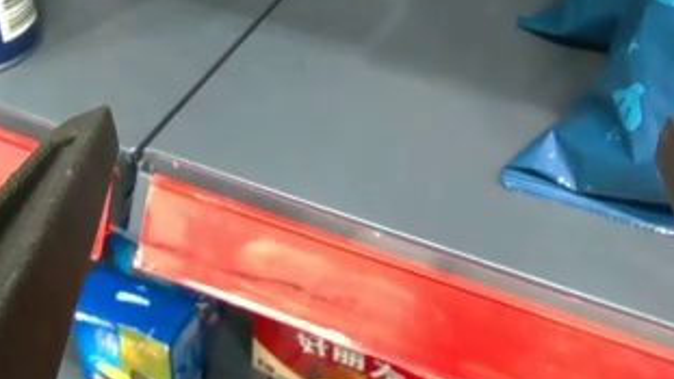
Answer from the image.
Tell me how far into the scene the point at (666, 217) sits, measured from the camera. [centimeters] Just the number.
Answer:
27.1
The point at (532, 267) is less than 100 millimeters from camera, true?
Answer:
Nope.
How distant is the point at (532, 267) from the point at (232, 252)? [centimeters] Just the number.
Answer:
11.1
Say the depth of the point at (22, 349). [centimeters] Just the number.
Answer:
8.8
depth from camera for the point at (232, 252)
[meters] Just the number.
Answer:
0.274
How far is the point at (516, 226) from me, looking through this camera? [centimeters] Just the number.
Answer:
26.9
